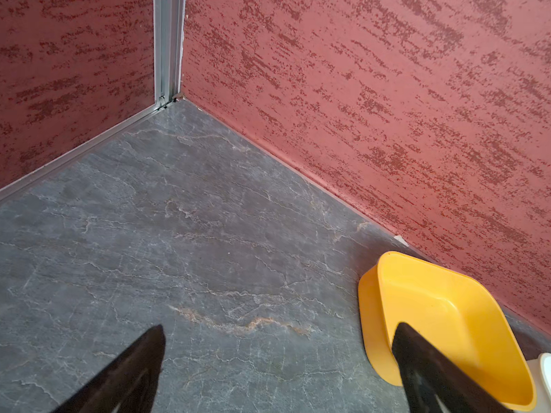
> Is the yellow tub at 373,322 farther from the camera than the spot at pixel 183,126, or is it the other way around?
the spot at pixel 183,126
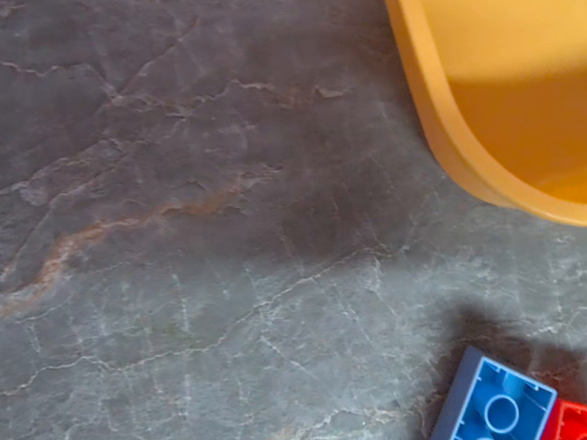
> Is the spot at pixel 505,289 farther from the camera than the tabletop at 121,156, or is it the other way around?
the tabletop at 121,156
